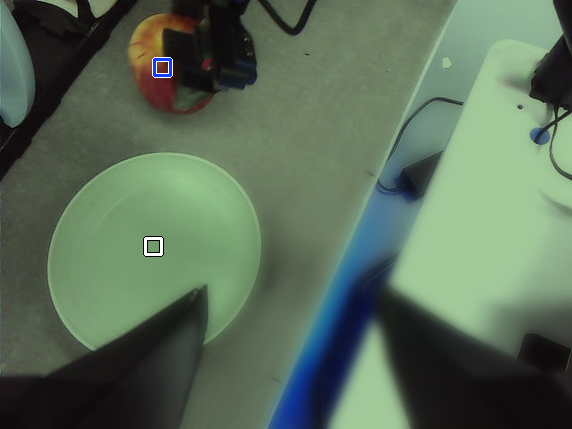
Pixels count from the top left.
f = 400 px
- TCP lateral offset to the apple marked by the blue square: left: 5 inches
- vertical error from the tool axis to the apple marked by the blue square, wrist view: up: 3 inches
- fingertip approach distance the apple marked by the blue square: 11 inches
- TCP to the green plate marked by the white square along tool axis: 10 inches
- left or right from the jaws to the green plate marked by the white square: left
